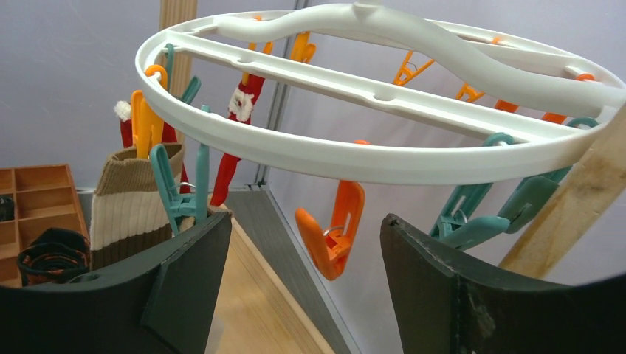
The off-center distance of the teal clip at column 183, row 204 from the gripper centerline is 2.6 inches left.
The forward offset of the teal clip at column 183, row 204 from the gripper's fingertips along the tool axis is 0.8 inches.
The TCP must translate sideways to align with the orange clip at column 329, row 243, by 0.5 inches right.
